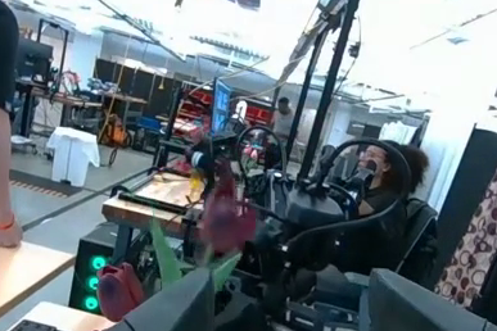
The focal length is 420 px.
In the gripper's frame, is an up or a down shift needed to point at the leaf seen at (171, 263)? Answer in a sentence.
For pointing at the leaf seen at (171, 263), the required vertical shift in the tool frame is down.
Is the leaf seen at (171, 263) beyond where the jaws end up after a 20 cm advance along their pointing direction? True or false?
True
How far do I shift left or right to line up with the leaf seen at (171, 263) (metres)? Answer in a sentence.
The side-to-side move that centers the gripper on the leaf seen at (171, 263) is 0.103 m to the left.
